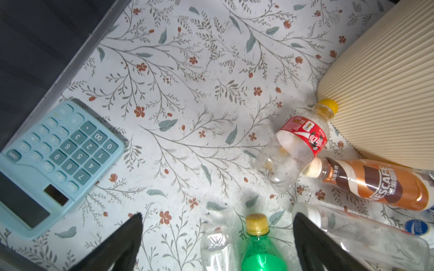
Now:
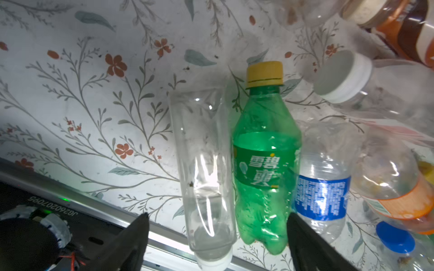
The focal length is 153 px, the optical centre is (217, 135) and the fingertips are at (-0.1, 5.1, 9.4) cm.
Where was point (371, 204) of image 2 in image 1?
out of view
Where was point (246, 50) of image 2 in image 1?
[244, 197]
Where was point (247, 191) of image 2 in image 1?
out of view
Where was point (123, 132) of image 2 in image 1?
[165, 263]
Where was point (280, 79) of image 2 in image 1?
[265, 229]
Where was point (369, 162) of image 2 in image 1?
out of view
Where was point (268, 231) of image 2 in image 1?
out of view
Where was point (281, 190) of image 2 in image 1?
out of view
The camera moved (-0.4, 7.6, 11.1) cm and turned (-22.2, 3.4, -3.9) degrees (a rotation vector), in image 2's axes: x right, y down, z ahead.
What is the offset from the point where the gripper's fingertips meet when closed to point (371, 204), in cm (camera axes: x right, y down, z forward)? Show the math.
Match in image 1: out of view, so can't triangulate
Depth ≈ 17.4 cm
Right of the camera ≈ 17.7 cm
Down from the camera ≈ 7.3 cm
Offset = (right, down, depth) - fingertips = (17.7, 7.3, 17.4) - (-0.1, 5.1, 9.4) = (17.8, 2.2, 8.0) cm
If I closed now, would that point be between the fingertips? no
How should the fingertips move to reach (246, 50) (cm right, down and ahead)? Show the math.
Match in image 1: (244, 197)
Lens distortion: small, but non-square pixels can throw off triangulation
Depth ≈ 15.5 cm
Right of the camera ≈ 3.0 cm
Down from the camera ≈ -8.1 cm
Offset = (right, down, depth) - fingertips = (3.0, -8.1, 15.5) - (-0.1, 5.1, 9.4) = (3.1, -13.2, 6.1) cm
If I closed now, would that point be between the fingertips? no
